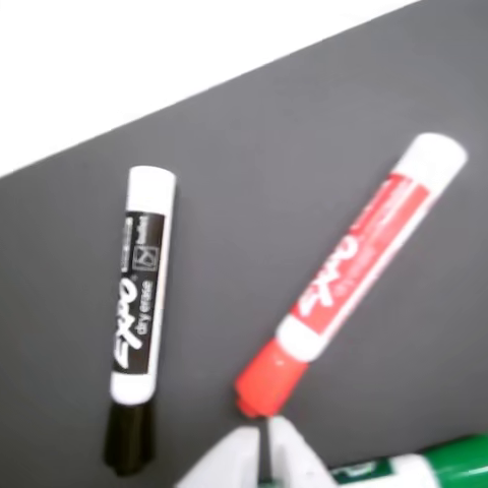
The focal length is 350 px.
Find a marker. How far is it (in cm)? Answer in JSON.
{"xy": [434, 158], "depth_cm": 11.8}
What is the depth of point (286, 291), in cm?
14.8
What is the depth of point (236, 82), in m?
0.161
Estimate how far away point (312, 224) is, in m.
0.148
